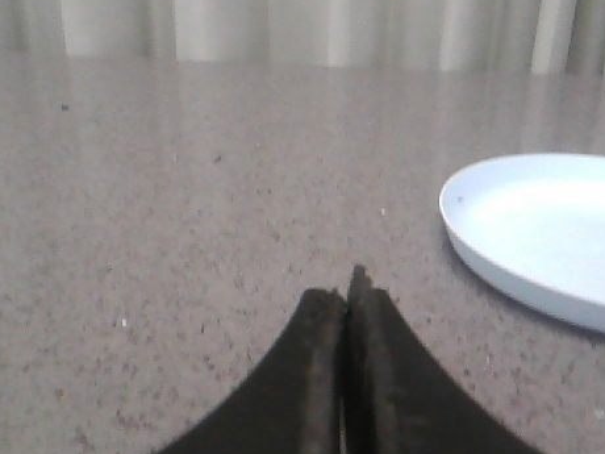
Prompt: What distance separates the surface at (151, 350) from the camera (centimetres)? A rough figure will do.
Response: about 26 centimetres

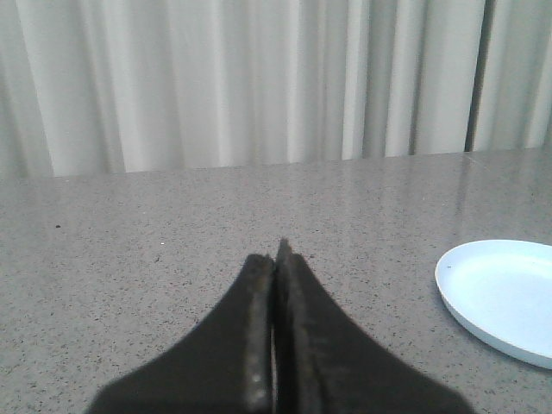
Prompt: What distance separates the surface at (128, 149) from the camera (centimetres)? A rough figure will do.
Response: about 77 centimetres

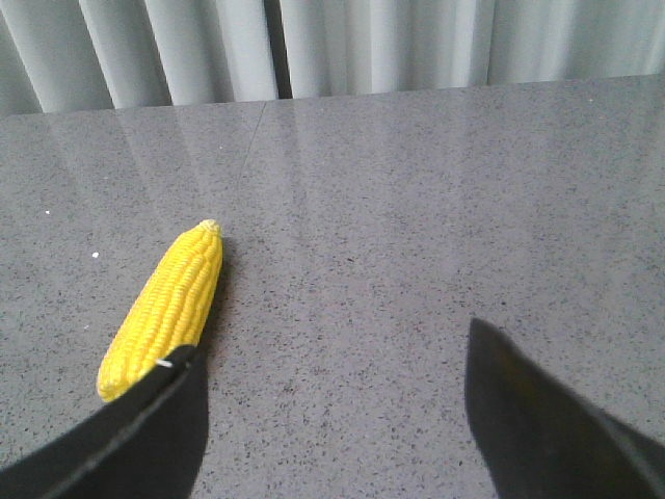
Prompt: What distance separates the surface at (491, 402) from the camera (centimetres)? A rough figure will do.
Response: about 10 centimetres

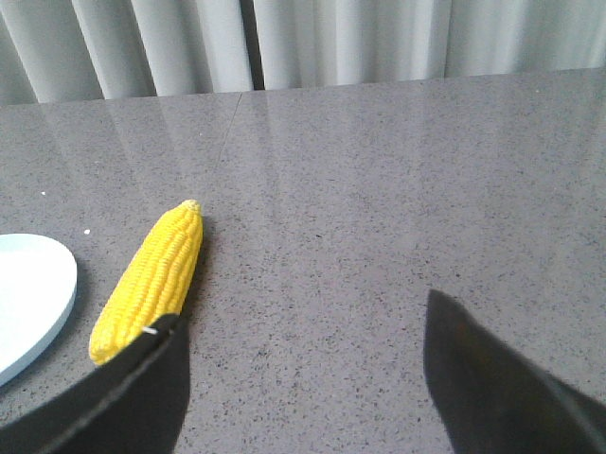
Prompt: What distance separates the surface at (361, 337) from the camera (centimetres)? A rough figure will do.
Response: about 34 centimetres

